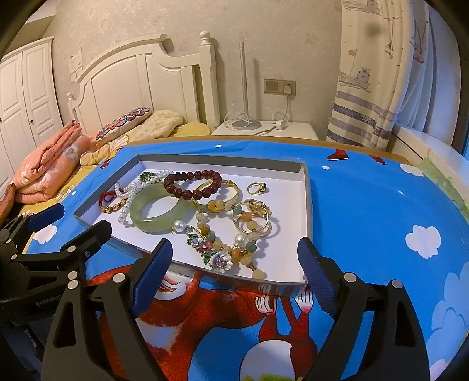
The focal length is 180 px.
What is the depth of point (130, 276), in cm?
6.9
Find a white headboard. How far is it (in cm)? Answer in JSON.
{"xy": [135, 73], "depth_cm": 85.5}
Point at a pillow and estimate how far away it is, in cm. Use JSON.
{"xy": [117, 127], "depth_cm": 73.7}
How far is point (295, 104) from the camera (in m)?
0.881
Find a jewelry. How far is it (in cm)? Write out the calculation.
Location: (170, 187)
Edge pixels: (164, 187), (221, 183)
Size in the image = sqrt((221 - 164)^2 + (187 - 183)^2) = 57 px
Actual size ≈ 7.1 cm
Distance = focal length * actual size / size in the image = 180 * 7.1 / 57 = 22.4 cm
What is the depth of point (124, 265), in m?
0.157
